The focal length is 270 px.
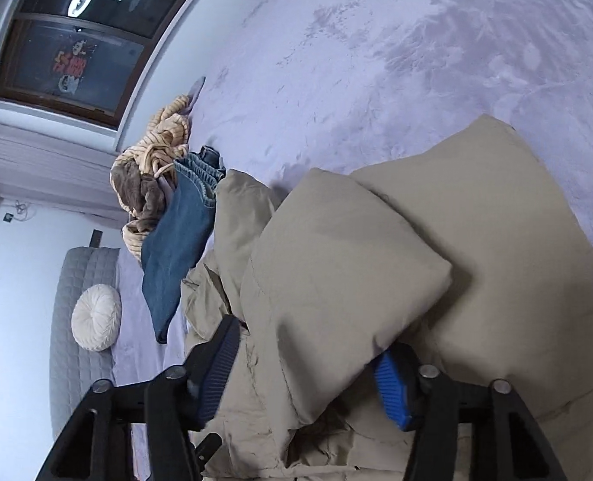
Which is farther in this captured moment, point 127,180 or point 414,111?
point 127,180

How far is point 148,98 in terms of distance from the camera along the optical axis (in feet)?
4.415

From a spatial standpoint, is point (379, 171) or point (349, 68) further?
point (349, 68)

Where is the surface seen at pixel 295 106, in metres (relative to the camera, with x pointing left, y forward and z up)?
(0.002, 0.351, 0.193)

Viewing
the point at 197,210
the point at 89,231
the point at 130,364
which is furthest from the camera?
the point at 89,231

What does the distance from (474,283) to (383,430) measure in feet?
0.326

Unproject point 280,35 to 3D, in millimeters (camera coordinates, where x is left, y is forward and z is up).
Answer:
(41, 498, 491)

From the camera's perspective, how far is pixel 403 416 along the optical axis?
5.9cm

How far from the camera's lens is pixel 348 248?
0.402ft

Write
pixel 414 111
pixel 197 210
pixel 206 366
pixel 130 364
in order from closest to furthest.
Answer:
pixel 206 366 → pixel 414 111 → pixel 197 210 → pixel 130 364

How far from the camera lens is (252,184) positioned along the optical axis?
9.66 inches

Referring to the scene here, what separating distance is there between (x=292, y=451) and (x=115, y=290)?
4.632 feet

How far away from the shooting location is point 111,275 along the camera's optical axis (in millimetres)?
1378

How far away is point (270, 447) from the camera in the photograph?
0.192 m

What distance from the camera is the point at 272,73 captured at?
1.501ft

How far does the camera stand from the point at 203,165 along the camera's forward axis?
0.496m

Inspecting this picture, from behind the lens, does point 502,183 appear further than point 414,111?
No

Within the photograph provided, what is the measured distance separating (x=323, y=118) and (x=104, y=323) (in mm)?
1319

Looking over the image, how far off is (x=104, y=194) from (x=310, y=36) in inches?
78.46

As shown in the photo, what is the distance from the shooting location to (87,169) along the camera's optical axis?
142.1 cm

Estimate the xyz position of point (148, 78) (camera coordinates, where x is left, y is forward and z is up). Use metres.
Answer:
(0.919, 1.248, 1.022)

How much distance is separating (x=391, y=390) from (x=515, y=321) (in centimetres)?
7.2

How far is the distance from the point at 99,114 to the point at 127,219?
92.2 centimetres
